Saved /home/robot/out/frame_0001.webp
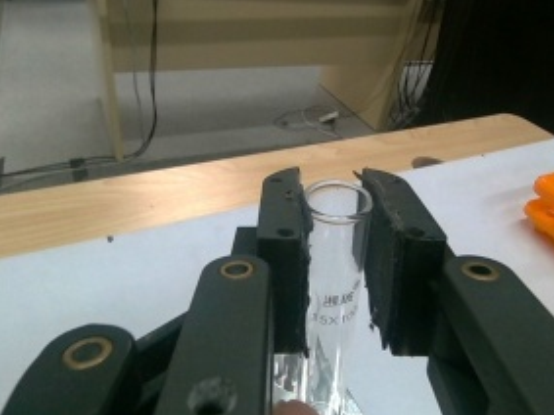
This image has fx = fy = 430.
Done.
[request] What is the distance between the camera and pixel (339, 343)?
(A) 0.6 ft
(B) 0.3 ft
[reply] (B) 0.3 ft
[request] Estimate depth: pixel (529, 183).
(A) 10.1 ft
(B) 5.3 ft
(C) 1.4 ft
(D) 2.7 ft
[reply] (C) 1.4 ft
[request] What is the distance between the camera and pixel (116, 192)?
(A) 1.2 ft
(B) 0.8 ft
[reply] (A) 1.2 ft
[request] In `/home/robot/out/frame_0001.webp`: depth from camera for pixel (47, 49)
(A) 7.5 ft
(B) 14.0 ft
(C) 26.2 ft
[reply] (A) 7.5 ft
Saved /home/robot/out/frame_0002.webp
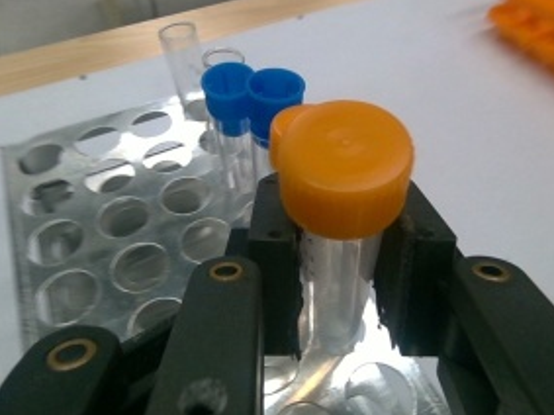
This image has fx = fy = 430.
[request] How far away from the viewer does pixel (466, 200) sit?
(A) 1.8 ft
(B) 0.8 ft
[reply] (B) 0.8 ft
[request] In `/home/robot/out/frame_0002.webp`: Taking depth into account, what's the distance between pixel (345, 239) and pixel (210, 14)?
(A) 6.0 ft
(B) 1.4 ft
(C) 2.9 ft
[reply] (B) 1.4 ft
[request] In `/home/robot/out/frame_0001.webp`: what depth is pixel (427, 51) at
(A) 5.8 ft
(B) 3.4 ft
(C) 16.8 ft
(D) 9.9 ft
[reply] (A) 5.8 ft
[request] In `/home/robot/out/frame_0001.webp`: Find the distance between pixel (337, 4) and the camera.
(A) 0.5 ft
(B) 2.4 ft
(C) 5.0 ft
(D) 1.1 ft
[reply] (C) 5.0 ft
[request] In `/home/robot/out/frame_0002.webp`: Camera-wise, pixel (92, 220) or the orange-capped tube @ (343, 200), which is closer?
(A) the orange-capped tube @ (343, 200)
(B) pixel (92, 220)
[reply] (A) the orange-capped tube @ (343, 200)
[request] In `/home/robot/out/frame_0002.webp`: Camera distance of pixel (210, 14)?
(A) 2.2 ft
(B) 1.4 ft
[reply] (B) 1.4 ft
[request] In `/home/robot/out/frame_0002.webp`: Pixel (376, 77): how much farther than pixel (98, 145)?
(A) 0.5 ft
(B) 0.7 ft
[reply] (A) 0.5 ft
